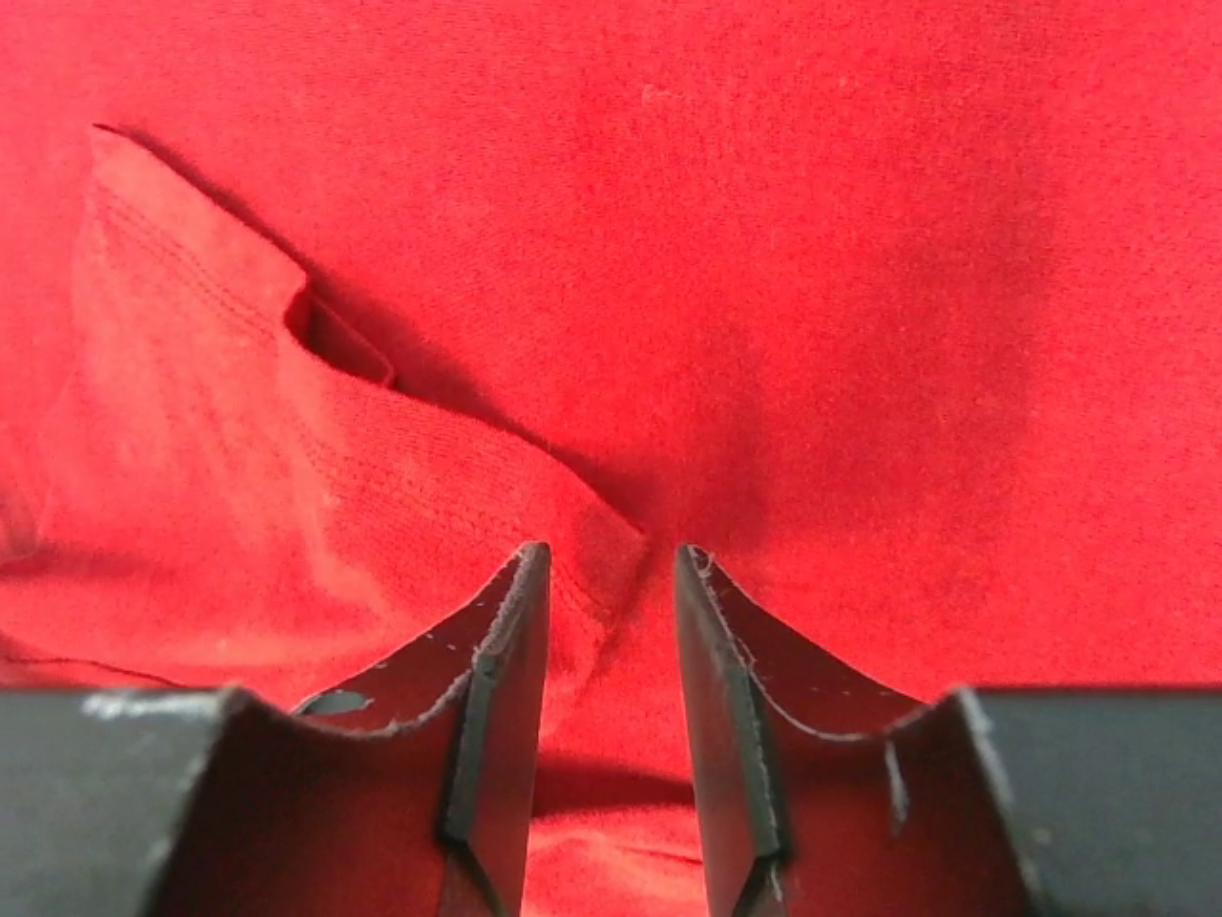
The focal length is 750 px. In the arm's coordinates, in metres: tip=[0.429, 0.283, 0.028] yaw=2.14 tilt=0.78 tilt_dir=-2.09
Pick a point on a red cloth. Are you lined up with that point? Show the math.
Red cloth: at (829, 295)
Where the gripper would land, going straight down: (622, 555)
Error right in the image ≈ 0.039 m
Error up in the image ≈ 0.052 m
Image right, in the arm's axes = (cos(yaw), sin(yaw)) = (cos(2.14), sin(2.14)) = (-0.539, 0.842)
Image up, in the arm's axes = (-sin(yaw), cos(yaw)) = (-0.842, -0.539)
Move = error right × image right + error up × image up = 0.039 × (-0.539, 0.842) + 0.052 × (-0.842, -0.539) = (-0.065, 0.005) m
Target = tip + move = (0.429, 0.283) + (-0.065, 0.005) = (0.364, 0.288) m
Distance to move = √((-0.065)² + 0.005²) = 0.065 m
Lined up (within 0.02 m)? 0.065 ≥ 0.02, so no
